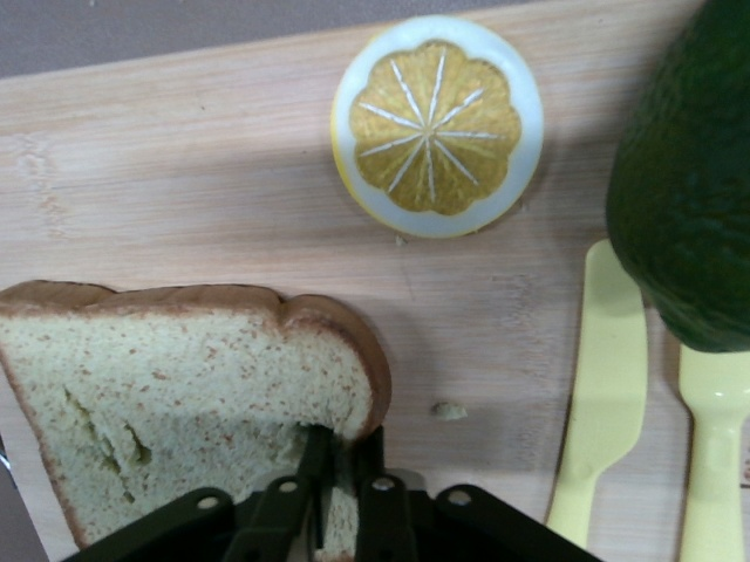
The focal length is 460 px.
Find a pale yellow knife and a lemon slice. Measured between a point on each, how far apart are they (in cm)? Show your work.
Pale yellow knife: at (605, 420), depth ≈ 14.7 cm
Lemon slice: at (438, 122), depth ≈ 12.5 cm
Difference in the image plane ≈ 10.6 cm
Depth difference = 14.7 - 12.5 = 2.2 cm
Distance = √(difference in the image plane² + depth difference²) = √(10.6² + 2.2²) = 10.8 cm
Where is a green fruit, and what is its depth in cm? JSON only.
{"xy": [677, 198], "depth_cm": 7.9}
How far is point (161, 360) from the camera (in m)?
0.149
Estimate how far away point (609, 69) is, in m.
0.116
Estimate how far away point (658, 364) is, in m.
0.138
